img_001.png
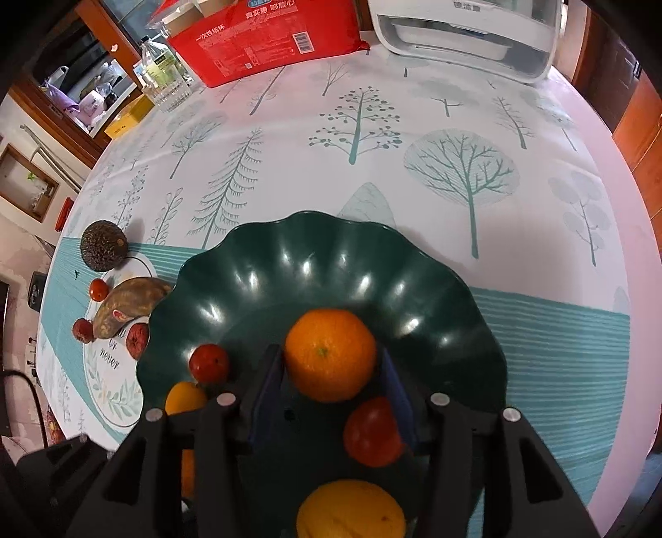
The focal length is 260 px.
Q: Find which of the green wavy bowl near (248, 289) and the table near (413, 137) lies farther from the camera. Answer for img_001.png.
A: The table is more distant.
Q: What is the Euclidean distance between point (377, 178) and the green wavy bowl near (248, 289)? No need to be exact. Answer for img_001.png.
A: Close to 124 mm.
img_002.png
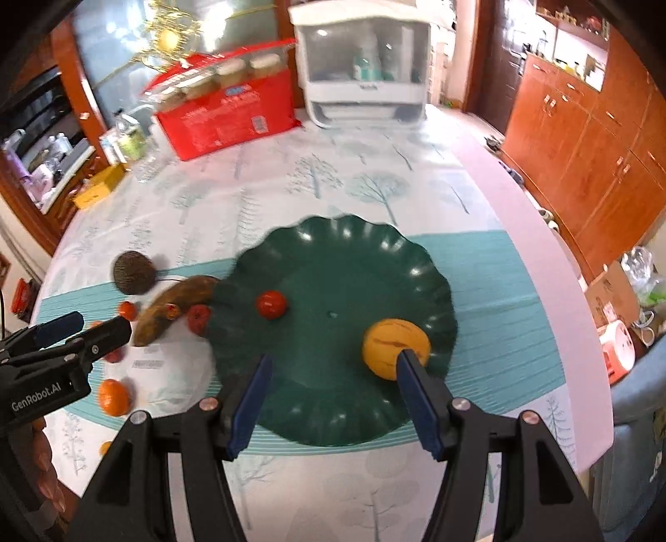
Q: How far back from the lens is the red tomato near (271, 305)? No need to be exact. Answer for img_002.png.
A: The camera is 239 mm from the red tomato near (271, 305).
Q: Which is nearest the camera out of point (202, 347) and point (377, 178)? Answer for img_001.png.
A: Point (202, 347) is in front.
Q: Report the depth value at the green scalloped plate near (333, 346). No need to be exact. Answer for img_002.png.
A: That's 234 mm.
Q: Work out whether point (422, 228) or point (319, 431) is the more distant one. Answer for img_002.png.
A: Point (422, 228) is the farther one.
